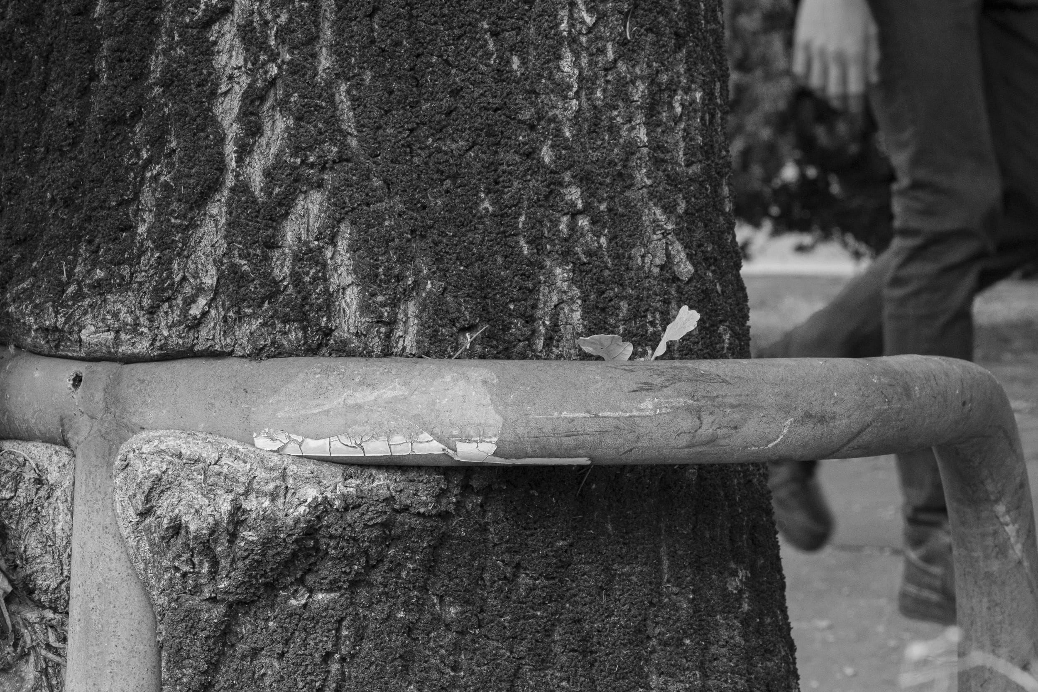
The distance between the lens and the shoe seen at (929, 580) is 2609 mm.
